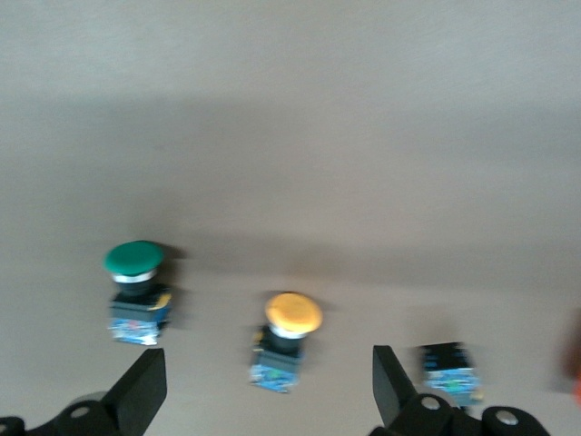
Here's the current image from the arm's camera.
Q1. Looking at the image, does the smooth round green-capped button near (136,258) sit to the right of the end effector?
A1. No.

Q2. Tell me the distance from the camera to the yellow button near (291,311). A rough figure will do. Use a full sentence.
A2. The z-distance from the camera to the yellow button near (291,311) is 26 centimeters.

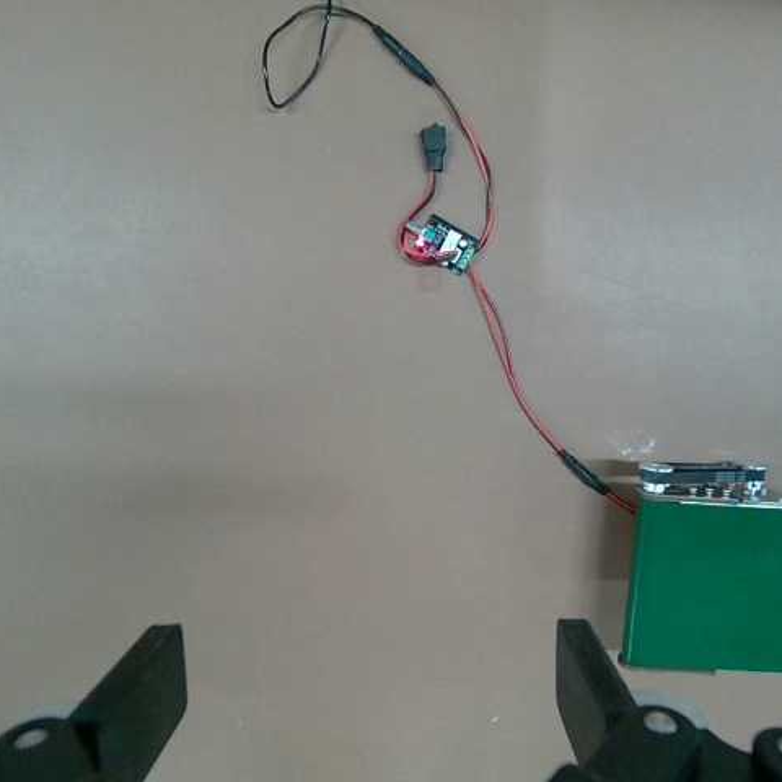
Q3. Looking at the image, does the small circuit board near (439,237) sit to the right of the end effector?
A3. Yes.

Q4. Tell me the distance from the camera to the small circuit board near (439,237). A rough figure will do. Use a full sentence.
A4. The z-distance from the camera to the small circuit board near (439,237) is 55 centimeters.

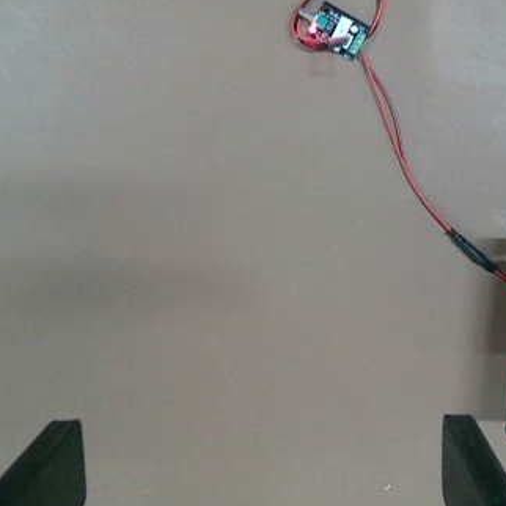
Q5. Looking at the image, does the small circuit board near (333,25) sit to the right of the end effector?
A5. Yes.

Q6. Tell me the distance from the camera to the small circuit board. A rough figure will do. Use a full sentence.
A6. The z-distance from the camera to the small circuit board is 55 centimeters.

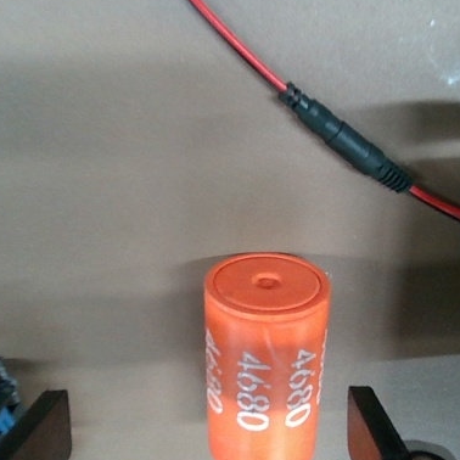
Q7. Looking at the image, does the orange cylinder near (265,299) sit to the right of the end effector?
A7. Yes.

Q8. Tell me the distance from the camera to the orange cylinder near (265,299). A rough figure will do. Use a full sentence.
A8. The z-distance from the camera to the orange cylinder near (265,299) is 16 centimeters.

